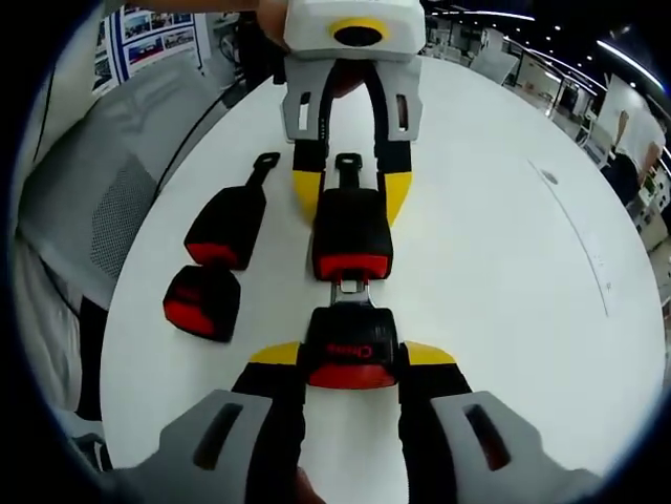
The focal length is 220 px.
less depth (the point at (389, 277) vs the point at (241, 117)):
point at (389, 277)
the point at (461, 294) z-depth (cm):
15.0
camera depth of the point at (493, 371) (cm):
11.5
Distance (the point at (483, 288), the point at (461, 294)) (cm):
2.4
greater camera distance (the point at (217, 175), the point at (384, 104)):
point at (217, 175)
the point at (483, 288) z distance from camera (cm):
15.3
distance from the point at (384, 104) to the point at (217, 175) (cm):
21.1
